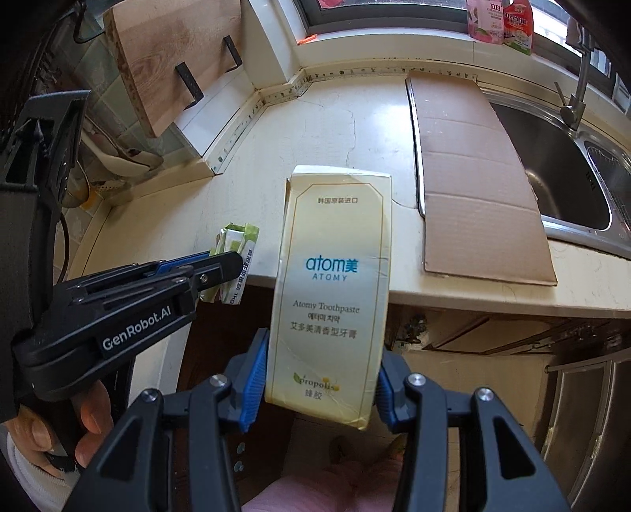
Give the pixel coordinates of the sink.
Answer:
(559, 164)

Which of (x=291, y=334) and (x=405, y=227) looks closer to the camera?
(x=291, y=334)

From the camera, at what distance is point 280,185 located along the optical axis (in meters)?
0.330

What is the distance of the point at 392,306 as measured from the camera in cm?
29.4

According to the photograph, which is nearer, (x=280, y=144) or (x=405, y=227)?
(x=405, y=227)

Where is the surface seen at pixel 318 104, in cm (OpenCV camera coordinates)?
(0.3, -34.4, 41.6)

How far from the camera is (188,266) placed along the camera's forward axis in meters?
0.121

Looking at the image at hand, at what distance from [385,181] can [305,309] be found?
0.222 ft

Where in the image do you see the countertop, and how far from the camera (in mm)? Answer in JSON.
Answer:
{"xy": [316, 130], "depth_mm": 371}

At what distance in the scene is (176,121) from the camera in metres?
0.296

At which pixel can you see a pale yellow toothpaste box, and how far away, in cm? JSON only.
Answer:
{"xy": [335, 288], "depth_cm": 9.8}

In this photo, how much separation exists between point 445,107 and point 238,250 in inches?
16.48

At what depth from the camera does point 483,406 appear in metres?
0.057

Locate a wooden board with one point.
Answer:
(166, 66)

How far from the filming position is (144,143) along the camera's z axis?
0.327m

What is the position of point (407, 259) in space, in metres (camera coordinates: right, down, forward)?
(0.093, -0.011, 0.234)

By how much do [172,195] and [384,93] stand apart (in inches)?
19.22

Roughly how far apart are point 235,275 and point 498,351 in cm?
81.1

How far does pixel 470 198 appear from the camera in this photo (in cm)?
23.1

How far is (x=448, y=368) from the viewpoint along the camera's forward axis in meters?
0.792

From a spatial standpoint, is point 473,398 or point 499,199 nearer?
point 473,398
